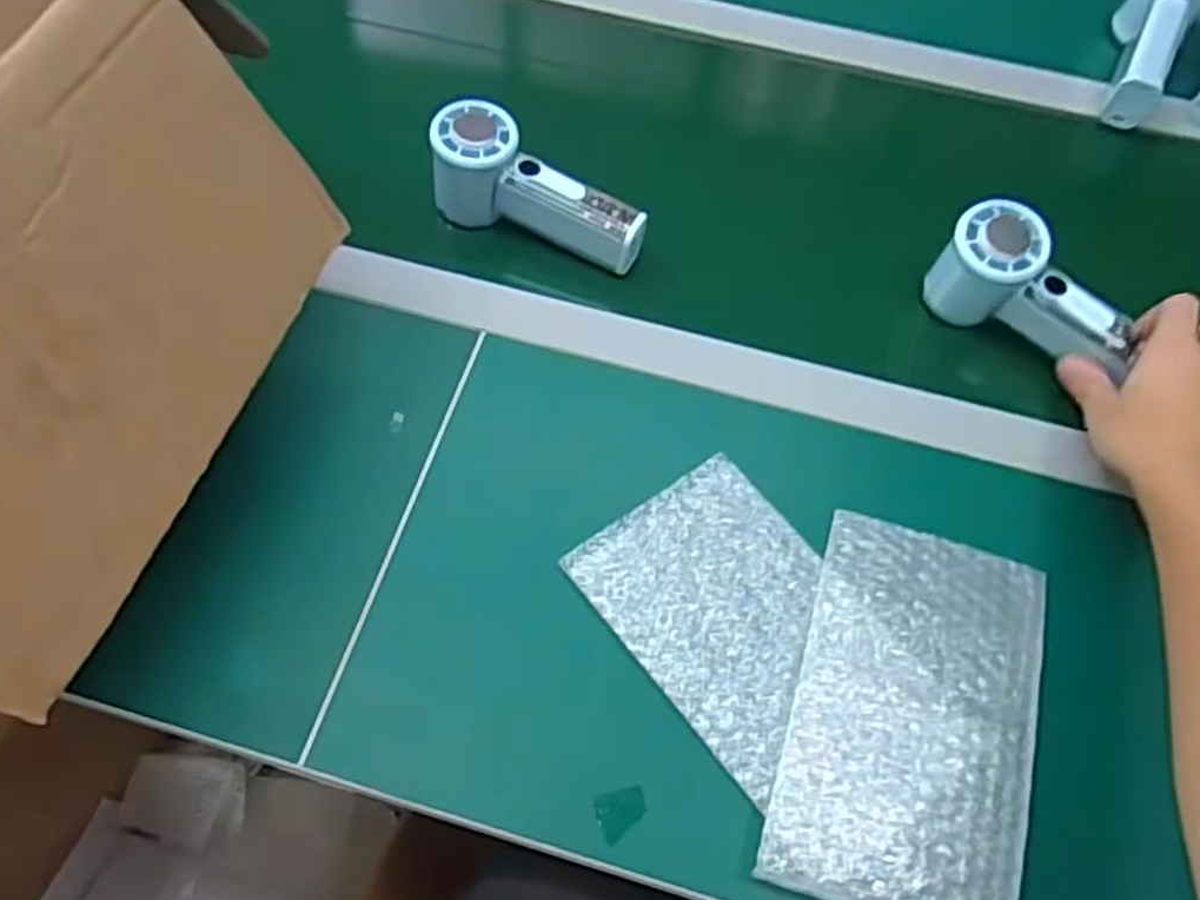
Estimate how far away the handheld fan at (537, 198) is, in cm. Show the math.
Edge pixels: (428, 147), (647, 214)
Real size ≈ 15.5 cm
Apparent size = √((647 − 428)² + (214 − 147)²) = 229 px
Focal length ≈ 850 px
Depth = focal length × real size ÷ apparent size = 850 × 15.5 ÷ 229 = 57.5 cm
